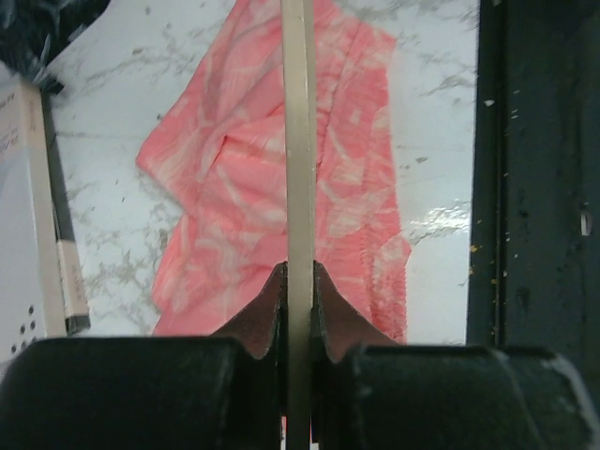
Length of the straight line joining the surface at (165, 70) and the surface at (110, 142) (millimetres)? Roughly is fine. Number only.
Answer:
104
Length of the straight line joining the surface at (234, 405) and the surface at (586, 265) (millimetres)? Roughly is fine. Number only.
Answer:
360
Length of the straight line joining the surface at (169, 219) and the surface at (558, 65) (millimetres)? Roughly is fine. Number only.
Answer:
410
Need depth of the surface at (558, 65) from the camera. (Unit: millimetres) Roughly is fine. Number only.
Answer:
342
Of the two, the surface at (165, 70) and the surface at (234, 405), which is closest to the camera?
Answer:
surface at (234, 405)
